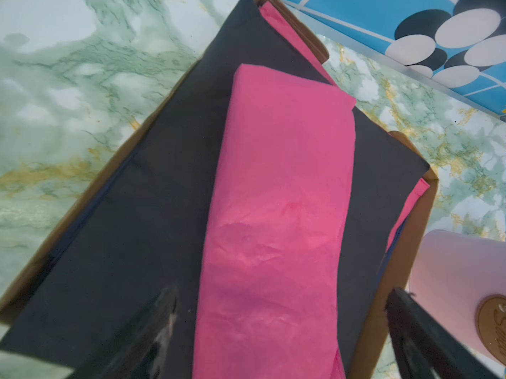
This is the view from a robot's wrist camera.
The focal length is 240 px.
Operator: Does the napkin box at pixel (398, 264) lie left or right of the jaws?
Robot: The answer is right.
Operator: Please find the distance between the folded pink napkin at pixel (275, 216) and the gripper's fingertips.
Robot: 5.1 cm in a straight line.
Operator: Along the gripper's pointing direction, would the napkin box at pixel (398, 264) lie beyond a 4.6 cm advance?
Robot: Yes
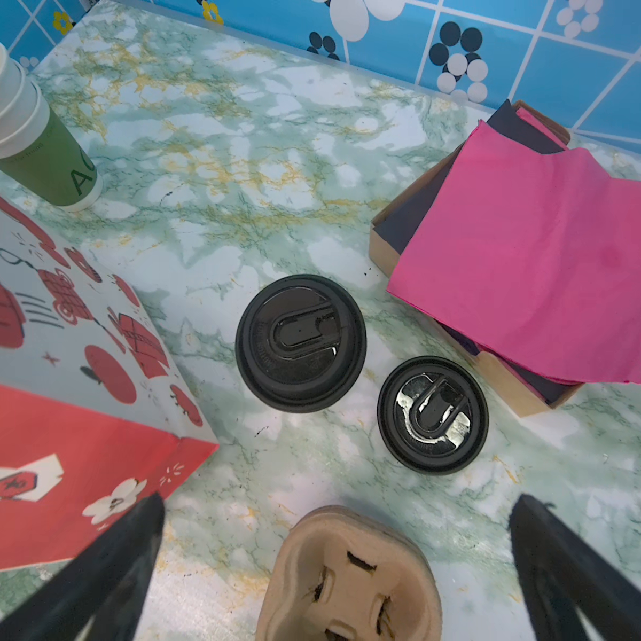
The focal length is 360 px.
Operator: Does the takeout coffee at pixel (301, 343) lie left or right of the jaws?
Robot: The answer is left.
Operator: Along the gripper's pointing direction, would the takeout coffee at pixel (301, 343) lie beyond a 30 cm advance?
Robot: No
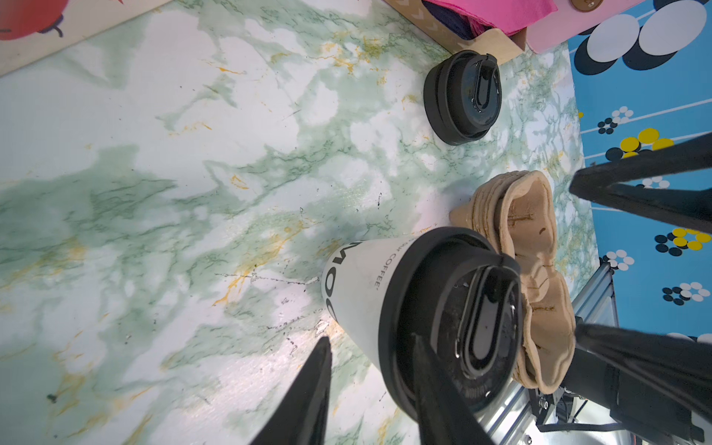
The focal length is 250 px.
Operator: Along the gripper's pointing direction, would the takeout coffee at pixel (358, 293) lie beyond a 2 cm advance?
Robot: Yes
